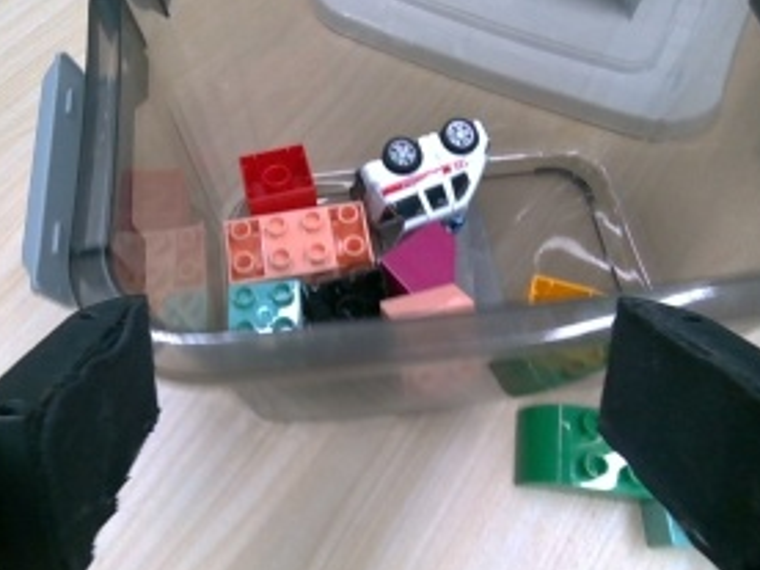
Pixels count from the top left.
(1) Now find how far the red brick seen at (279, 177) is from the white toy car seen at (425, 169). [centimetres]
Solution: ~7.0 cm.
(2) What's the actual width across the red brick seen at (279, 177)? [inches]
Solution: ~1.2 in.
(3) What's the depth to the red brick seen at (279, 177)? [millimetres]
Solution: ~284 mm.
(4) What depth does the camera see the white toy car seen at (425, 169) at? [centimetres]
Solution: ~25.9 cm.
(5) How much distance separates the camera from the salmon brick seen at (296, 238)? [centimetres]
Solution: ~26.7 cm.
